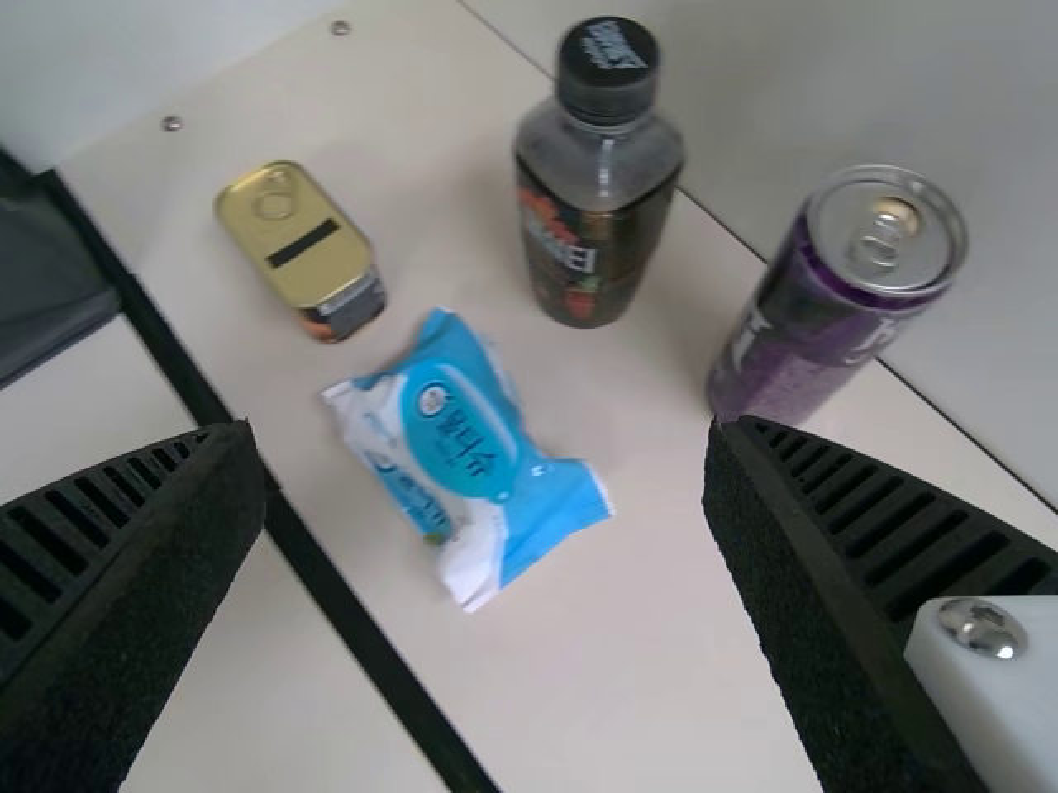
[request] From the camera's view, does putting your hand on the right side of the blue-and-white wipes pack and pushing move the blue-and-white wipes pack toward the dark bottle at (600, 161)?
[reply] no
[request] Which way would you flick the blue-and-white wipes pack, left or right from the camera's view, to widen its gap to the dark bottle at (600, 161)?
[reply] left
